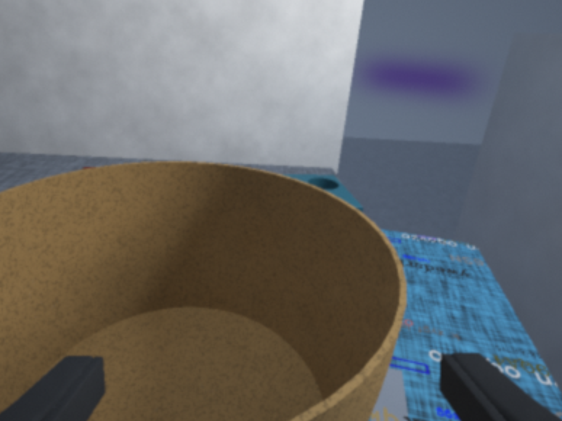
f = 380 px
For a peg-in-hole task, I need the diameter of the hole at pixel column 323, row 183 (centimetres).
4.0
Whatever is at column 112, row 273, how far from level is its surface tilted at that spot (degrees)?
81
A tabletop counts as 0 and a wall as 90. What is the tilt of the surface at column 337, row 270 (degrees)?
85
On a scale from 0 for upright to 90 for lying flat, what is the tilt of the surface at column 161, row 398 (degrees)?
90
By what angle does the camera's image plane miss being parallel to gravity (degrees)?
26
